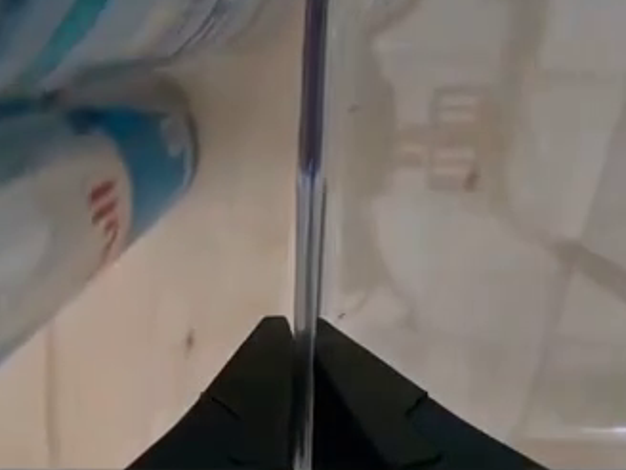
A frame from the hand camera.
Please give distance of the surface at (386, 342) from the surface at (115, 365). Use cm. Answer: approx. 10.7 centimeters
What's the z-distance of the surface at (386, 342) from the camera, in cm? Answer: approx. 22.6 centimeters
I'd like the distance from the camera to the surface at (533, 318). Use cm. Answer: approx. 21.8 centimeters
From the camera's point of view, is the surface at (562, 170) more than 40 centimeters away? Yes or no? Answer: no
